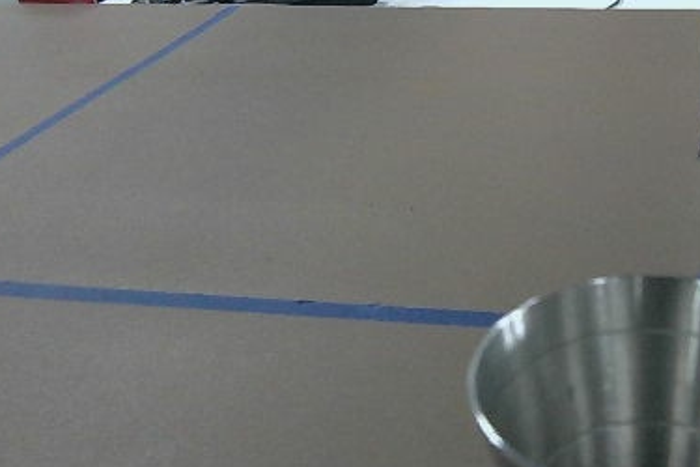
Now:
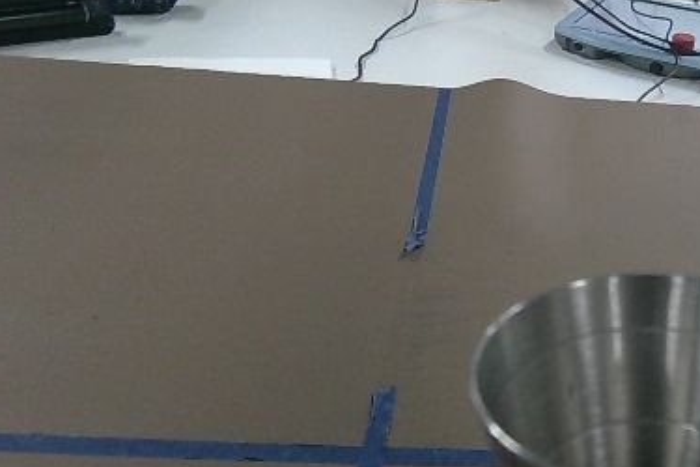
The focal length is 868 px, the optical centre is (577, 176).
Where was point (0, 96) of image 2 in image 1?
[300, 37]
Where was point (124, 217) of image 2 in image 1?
[423, 128]
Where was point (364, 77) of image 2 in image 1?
hidden
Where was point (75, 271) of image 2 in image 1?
[387, 172]
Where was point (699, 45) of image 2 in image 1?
out of view
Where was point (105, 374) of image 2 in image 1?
[428, 256]
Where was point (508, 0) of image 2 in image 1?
out of view
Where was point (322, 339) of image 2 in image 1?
[632, 227]
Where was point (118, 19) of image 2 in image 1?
out of view
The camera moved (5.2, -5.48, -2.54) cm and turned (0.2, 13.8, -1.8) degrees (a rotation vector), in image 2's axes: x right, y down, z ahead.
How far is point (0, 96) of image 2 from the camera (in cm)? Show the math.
Match in image 1: (300, 37)
Lens distortion: small
With the camera's turn undone = (300, 37) rotated by (-0.2, -13.8, 1.8) degrees = (51, 11)
Disparity in y = 11 − 96 = -85 px
Pixels from centre = 11 − 176 = -165 px
Depth = (focal length × move down − pixels from centre × move ahead) ÷ disparity = (868 × (-5.48) − (-165) × (-2.54)) ÷ (-85) = (-4756.64 − 419.1) ÷ (-85) = -5175.74 ÷ (-85) = 60.9 cm
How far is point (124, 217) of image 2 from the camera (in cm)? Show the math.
Match in image 1: (423, 128)
Lens distortion: small
With the camera's turn undone = (423, 128) rotated by (-0.2, -13.8, 1.8) degrees = (195, 119)
Disparity in y = 119 − 217 = -98 px
Pixels from centre = 119 − 176 = -57 px
Depth = (focal length × move down − pixels from centre × move ahead) ÷ disparity = (868 × (-5.48) − (-57) × (-2.54)) ÷ (-98) = (-4756.64 − 144.78) ÷ (-98) = -4901.42 ÷ (-98) = 50.0 cm
